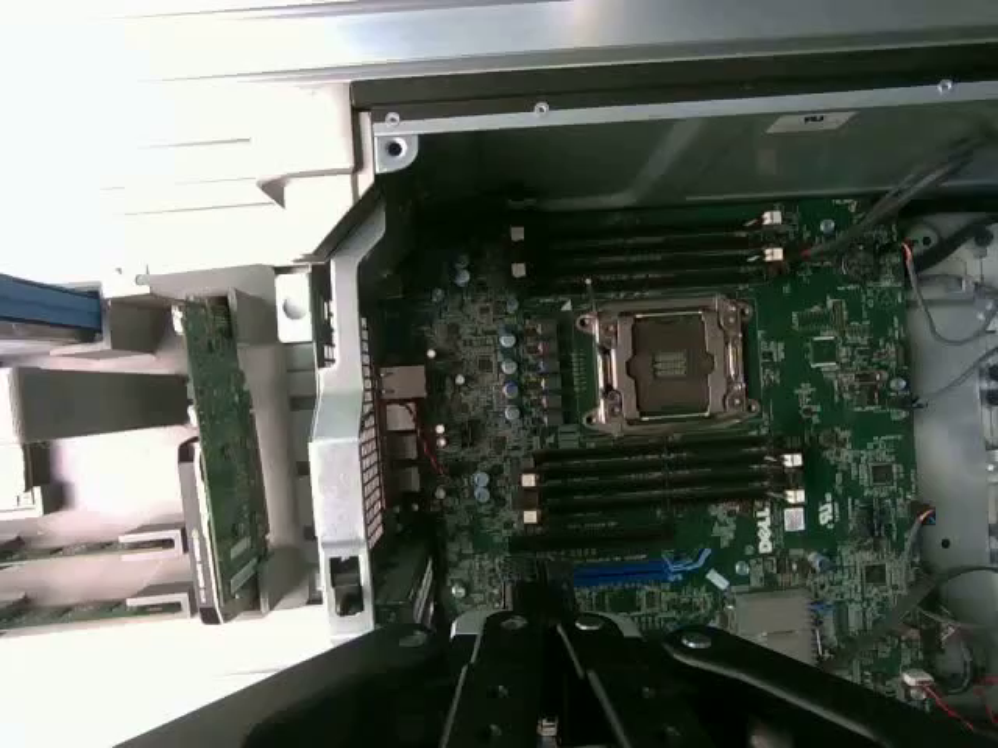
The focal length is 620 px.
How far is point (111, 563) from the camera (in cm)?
36.0
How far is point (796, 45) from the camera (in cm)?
20.9
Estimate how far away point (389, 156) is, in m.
0.206
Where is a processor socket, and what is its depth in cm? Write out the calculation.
Position in the image: (671, 370)
Opposite edges: (597, 369), (742, 360)
Size in the image = √((742 - 597)² + (369 - 360)²) = 145 px
Actual size ≈ 8.4 cm
Distance from the camera = focal length × actual size / size in the image = 620 × 8.4 / 145 = 35.9 cm
